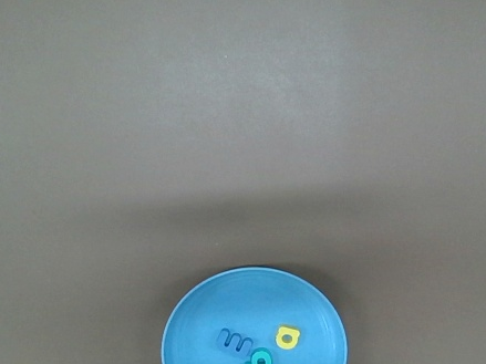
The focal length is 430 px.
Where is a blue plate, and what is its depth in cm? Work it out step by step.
Position in the image: (255, 340)
Endpoints: (162, 351), (347, 351)
Size in pixels = 347 - 162 = 185 px
Actual size: about 19.8 cm
Distance from the camera = focal length * actual size / size in pixels = 430 * 19.8 / 185 = 46.0 cm
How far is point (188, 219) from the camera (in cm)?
45.1
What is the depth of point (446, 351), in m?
0.491
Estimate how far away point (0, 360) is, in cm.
47.5
